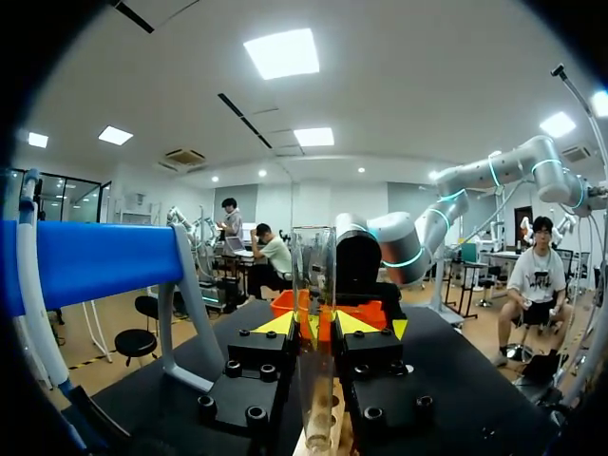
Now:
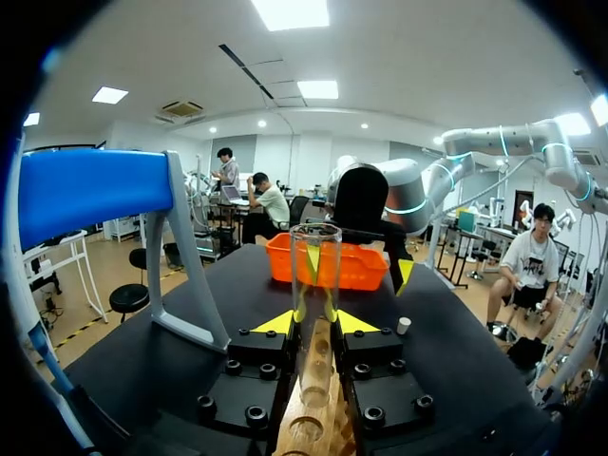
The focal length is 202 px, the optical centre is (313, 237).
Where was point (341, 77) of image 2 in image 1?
[335, 124]
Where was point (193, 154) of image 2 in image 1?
[196, 203]
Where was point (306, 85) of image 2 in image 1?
[302, 133]
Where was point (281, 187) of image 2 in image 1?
[284, 237]
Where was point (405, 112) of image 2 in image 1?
[399, 152]
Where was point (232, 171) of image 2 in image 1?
[236, 222]
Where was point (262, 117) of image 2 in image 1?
[262, 166]
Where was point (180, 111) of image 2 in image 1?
[183, 159]
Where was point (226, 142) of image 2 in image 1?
[229, 192]
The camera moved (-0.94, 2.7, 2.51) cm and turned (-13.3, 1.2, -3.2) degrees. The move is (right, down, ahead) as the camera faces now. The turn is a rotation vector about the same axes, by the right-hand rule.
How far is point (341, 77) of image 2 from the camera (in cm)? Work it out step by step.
In image 1: (335, 124)
Lens distortion: too large to triangulate
Estimated depth ~ 211.9 cm
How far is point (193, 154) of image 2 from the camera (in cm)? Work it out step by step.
In image 1: (196, 203)
Lens distortion: too large to triangulate
Estimated depth ~ 479.7 cm
